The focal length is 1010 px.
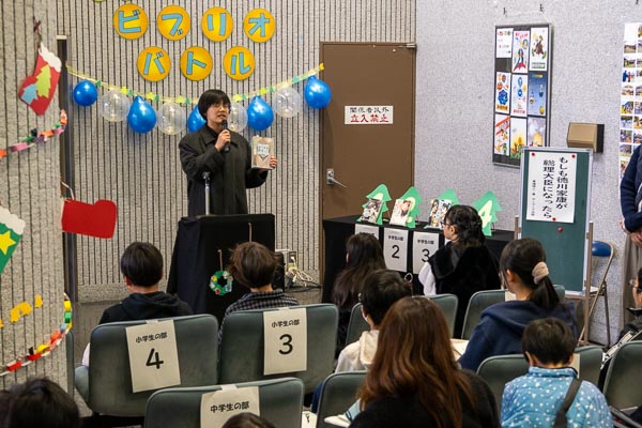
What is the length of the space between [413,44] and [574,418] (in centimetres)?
668

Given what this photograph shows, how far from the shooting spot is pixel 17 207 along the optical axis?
3.16 metres

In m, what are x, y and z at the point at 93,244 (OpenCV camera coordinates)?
(-1.95, 0.26, 8.65)

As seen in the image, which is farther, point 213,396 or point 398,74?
point 398,74

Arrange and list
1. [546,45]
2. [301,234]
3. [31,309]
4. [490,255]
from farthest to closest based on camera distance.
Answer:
[301,234] → [546,45] → [490,255] → [31,309]

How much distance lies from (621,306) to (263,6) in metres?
4.12

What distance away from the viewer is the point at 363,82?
9.54 m

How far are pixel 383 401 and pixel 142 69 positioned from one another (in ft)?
21.1

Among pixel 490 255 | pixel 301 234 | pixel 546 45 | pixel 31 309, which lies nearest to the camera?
pixel 31 309

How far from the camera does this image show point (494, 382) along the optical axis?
3.91 meters

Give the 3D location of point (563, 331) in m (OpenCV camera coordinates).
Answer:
(0.84, 0.41, 3.52)

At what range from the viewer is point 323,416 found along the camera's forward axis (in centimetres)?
358

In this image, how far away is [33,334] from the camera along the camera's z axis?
130 inches

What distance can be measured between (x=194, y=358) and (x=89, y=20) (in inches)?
187

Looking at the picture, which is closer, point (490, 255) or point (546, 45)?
point (490, 255)

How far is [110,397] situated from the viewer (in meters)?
4.36

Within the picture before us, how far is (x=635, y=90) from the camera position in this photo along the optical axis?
7.11 m

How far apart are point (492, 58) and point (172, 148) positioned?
288cm

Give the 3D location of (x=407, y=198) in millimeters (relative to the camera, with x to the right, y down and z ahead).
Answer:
(683, -123, 8008)

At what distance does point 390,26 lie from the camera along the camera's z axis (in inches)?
379

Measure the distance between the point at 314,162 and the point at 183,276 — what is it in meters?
3.27

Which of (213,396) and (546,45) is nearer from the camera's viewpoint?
(213,396)

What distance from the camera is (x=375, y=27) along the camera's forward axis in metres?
9.56
